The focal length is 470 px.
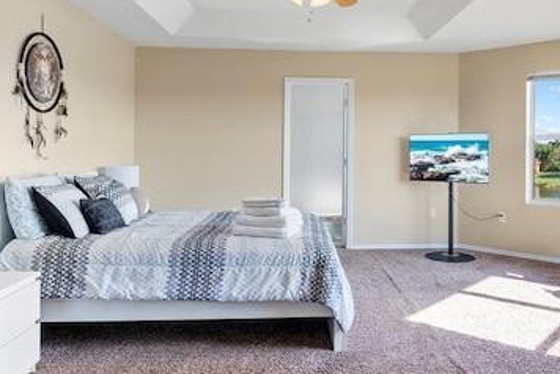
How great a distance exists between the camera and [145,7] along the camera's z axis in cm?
412

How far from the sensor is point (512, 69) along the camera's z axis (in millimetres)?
5024

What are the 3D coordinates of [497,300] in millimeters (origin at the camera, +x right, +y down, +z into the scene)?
(1773, 919, 3653)

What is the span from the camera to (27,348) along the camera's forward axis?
106 inches

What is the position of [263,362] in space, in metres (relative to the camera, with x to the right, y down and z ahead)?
(-0.08, 1.00, 2.78)

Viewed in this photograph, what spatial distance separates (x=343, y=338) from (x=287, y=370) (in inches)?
21.1

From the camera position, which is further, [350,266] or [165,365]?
[350,266]

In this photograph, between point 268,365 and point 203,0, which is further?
point 203,0

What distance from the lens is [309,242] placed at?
302 cm

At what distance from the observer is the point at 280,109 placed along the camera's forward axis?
5699 millimetres

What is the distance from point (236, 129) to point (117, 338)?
309 centimetres

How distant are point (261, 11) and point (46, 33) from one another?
6.91 feet

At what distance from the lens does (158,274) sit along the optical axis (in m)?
2.92

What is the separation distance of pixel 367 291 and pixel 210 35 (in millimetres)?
3106

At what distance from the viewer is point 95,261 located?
2.95m

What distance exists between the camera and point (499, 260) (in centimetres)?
498

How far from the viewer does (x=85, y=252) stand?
2976 millimetres

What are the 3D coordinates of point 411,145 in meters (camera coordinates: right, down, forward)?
(1.56, -0.49, 5.30)

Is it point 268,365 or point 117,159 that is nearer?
point 268,365

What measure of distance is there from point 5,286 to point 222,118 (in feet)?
11.7

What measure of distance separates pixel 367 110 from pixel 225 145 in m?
1.79
